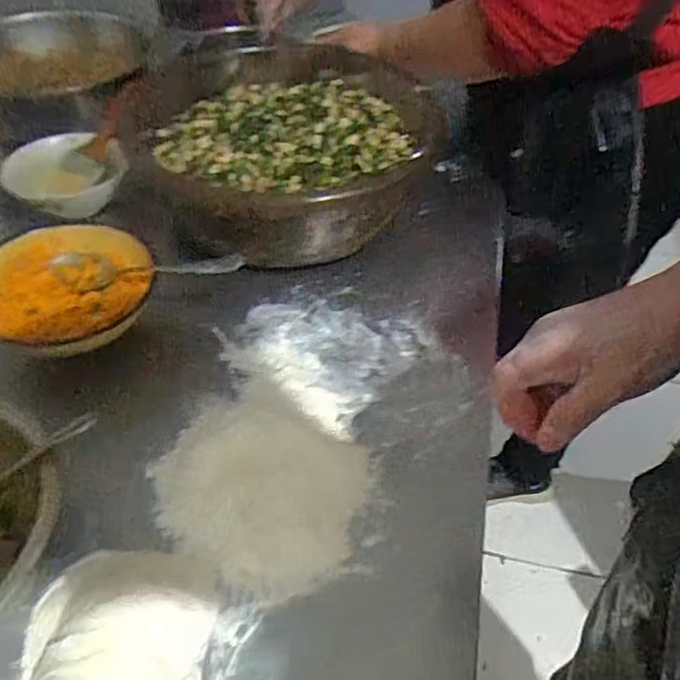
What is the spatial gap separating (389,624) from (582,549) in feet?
3.023

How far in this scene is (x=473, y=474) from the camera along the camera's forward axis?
1.677 ft

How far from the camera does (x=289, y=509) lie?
0.489 m

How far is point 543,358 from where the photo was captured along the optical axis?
13.71 inches

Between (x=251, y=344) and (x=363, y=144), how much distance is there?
262 mm

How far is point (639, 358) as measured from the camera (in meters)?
0.327

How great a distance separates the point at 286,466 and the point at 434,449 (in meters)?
0.129

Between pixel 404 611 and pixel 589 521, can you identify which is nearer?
pixel 404 611

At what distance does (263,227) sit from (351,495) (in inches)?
10.90

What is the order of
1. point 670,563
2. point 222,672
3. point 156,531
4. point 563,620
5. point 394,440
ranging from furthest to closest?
1. point 563,620
2. point 394,440
3. point 156,531
4. point 222,672
5. point 670,563

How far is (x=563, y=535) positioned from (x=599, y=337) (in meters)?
1.022

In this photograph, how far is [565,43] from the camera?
0.627 m

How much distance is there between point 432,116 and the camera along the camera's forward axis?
0.731 meters

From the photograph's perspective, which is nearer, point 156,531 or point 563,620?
point 156,531

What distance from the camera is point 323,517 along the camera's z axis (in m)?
0.488

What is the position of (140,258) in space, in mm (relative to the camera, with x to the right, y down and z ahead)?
(-204, -84, 624)

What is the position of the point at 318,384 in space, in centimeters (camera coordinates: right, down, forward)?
(-2.1, 4.2, 58.0)

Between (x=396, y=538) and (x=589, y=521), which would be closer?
(x=396, y=538)

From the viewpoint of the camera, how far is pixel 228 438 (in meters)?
0.515

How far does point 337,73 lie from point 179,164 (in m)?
0.246

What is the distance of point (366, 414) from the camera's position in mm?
559

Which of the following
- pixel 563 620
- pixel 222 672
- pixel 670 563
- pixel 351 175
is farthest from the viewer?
pixel 563 620

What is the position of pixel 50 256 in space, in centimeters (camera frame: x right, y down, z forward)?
(-29.0, -8.3, 61.1)
